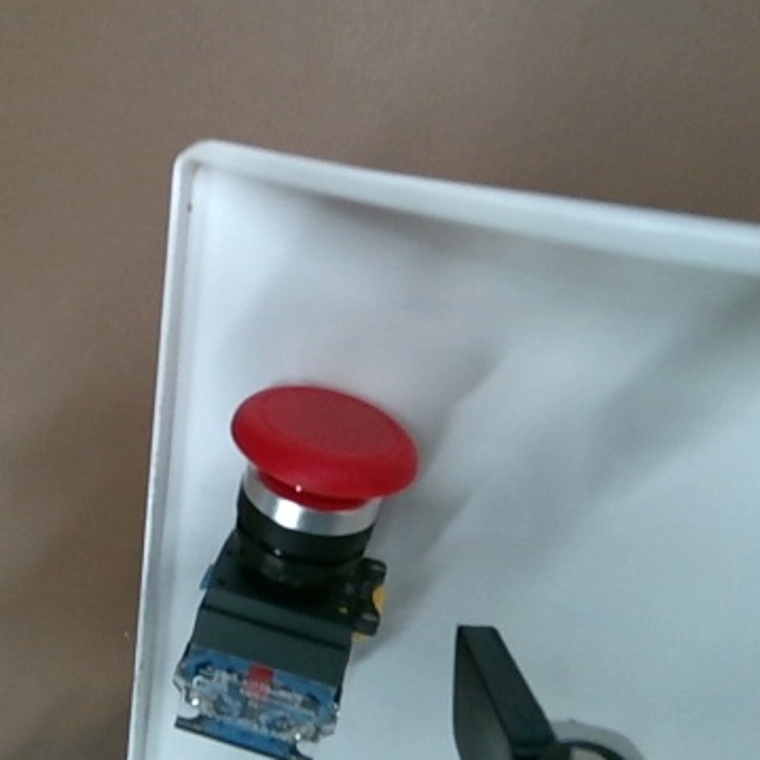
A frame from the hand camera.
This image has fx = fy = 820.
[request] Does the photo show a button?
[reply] yep
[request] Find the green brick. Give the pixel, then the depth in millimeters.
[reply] not in view
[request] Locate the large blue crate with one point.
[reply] not in frame
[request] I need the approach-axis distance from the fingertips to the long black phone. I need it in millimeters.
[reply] long black phone not found
